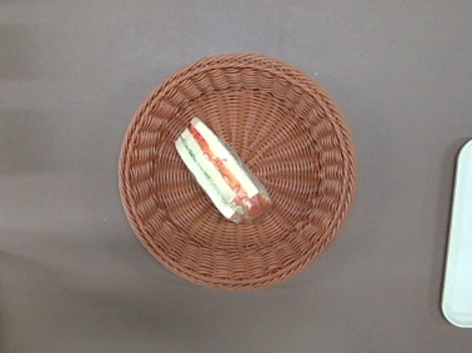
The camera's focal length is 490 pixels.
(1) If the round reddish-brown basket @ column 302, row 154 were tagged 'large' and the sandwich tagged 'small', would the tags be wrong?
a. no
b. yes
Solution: a
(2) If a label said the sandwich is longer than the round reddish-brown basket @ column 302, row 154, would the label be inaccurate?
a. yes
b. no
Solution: a
